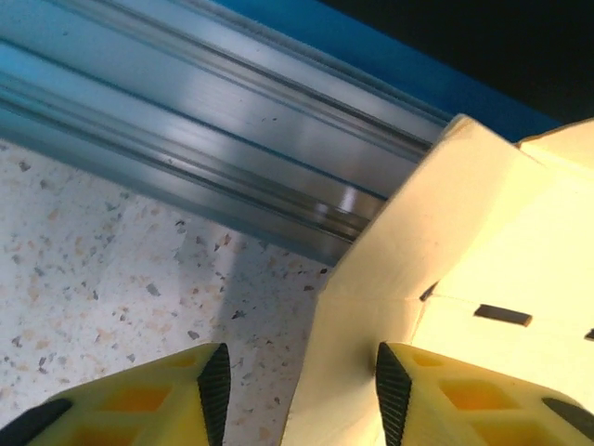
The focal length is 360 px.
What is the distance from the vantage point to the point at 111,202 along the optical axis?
0.104 meters

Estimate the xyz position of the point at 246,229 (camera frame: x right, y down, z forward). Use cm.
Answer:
(-1.6, 0.1, 10.9)

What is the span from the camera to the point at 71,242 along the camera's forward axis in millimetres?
105

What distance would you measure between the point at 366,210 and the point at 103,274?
0.081 metres

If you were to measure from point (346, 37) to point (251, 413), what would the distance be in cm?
12.1

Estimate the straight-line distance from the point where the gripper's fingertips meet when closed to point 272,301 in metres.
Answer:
0.025

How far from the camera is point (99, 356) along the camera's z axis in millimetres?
112

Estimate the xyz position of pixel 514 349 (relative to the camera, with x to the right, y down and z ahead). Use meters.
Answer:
(0.070, 0.040, 0.116)

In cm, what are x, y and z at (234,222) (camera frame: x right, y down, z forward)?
(-1.9, -0.1, 10.8)

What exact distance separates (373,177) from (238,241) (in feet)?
0.148

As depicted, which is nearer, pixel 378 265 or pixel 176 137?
pixel 378 265

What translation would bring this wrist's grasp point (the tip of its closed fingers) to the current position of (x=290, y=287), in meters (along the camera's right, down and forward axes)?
(-0.004, -0.016, 0.020)

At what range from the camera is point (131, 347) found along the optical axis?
0.369 ft

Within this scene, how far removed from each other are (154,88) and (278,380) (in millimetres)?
96

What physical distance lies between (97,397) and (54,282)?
5.8 cm

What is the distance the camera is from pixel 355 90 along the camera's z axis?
0.104 meters

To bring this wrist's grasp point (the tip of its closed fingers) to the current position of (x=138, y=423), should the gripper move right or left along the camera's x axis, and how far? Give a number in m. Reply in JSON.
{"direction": "left", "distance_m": 0.027}

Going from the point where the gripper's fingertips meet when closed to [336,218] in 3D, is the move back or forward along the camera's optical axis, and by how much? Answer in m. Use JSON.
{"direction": "forward", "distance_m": 0.018}

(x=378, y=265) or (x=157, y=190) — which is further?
(x=157, y=190)

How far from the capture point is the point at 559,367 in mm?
121

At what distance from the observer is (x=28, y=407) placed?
113 mm

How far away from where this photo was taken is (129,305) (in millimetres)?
110

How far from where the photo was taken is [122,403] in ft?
0.222

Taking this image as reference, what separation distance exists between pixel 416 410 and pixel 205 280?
0.070m
